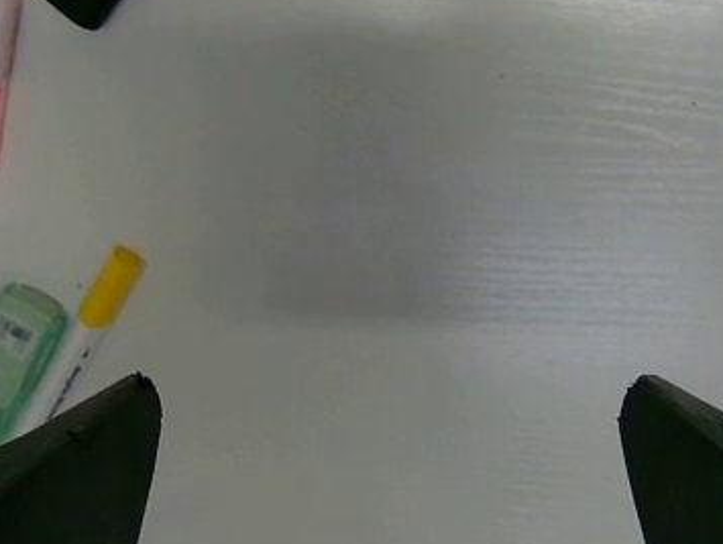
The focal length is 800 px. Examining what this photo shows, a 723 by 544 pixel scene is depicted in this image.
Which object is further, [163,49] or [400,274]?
[400,274]

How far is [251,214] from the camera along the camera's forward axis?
0.926 feet

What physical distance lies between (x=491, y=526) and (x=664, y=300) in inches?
4.65

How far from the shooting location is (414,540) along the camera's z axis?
33.1cm

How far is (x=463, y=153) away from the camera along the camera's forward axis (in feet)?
0.86

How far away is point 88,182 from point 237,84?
66mm

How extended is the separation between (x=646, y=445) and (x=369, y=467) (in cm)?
20.0

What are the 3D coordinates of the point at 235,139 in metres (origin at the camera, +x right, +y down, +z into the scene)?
(-0.042, -0.044, 0.272)

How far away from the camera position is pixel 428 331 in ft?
0.96

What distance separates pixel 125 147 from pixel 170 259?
4.3 centimetres

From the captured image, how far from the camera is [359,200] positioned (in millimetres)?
275

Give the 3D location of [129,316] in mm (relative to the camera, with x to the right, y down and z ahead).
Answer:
(-87, 17, 305)

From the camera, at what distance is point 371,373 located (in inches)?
11.89

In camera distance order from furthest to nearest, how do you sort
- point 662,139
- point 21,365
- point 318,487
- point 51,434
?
point 318,487
point 21,365
point 662,139
point 51,434

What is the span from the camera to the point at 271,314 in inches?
11.69

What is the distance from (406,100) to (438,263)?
0.190ft

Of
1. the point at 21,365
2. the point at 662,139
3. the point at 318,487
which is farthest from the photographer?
the point at 318,487

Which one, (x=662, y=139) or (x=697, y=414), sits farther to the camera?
(x=662, y=139)

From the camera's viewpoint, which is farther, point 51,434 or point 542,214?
point 542,214

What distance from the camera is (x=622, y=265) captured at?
0.893 feet

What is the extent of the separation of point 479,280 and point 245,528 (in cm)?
15.1

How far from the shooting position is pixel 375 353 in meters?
0.30

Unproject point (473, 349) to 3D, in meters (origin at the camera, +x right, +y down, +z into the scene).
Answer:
(0.041, 0.028, 0.292)
